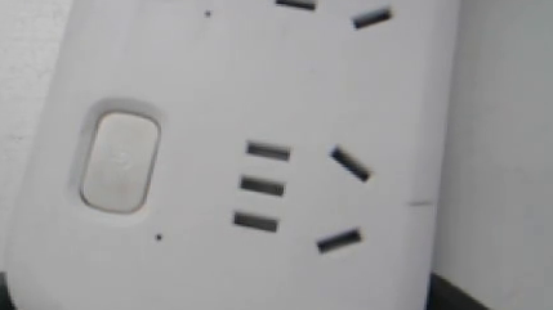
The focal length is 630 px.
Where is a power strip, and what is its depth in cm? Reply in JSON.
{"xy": [223, 223], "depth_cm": 9.4}
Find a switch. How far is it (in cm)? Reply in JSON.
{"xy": [124, 149], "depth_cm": 9.8}
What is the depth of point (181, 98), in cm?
9.9
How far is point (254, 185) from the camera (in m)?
0.097
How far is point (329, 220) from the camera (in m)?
0.094
